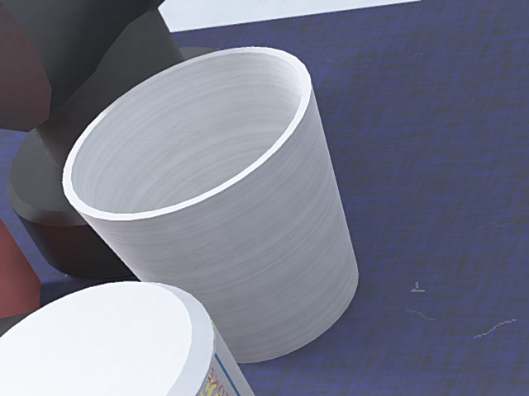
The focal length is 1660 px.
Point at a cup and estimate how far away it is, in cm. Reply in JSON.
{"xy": [241, 229], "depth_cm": 51.8}
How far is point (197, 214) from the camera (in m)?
0.510
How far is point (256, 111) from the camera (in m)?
0.579
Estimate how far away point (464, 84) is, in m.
0.644
